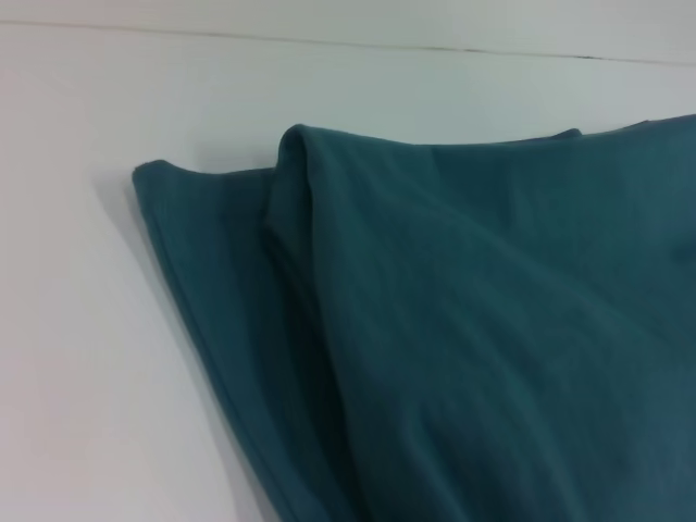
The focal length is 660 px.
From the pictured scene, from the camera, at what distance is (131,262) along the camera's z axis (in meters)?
0.245

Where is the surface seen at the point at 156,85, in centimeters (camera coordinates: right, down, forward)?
(-8.6, -8.4, 31.1)

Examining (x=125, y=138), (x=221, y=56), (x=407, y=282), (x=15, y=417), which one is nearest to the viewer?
(x=15, y=417)

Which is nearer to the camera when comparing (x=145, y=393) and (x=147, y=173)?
(x=145, y=393)

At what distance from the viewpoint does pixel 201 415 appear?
218 mm

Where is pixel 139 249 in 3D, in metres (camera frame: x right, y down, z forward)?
(-0.076, -0.006, 0.250)

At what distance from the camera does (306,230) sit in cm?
24.7

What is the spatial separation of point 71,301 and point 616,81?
423 millimetres

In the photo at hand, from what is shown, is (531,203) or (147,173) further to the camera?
(531,203)

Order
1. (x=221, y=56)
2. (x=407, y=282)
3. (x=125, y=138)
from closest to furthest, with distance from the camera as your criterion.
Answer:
(x=407, y=282) → (x=125, y=138) → (x=221, y=56)

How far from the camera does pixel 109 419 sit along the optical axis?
0.207 metres

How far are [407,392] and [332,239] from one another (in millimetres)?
63

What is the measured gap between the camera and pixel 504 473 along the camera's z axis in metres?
0.202

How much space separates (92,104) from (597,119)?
31.9 cm

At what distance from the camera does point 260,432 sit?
210mm

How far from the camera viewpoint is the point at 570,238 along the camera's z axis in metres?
0.335

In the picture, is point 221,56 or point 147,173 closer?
point 147,173

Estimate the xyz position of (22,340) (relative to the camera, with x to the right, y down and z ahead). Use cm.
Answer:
(-10.1, 2.4, 21.2)

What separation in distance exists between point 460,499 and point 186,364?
0.100 metres

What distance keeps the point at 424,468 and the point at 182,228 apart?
0.121 m

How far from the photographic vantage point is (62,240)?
241mm

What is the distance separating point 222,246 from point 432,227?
84 mm

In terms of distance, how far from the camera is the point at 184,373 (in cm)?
22.5
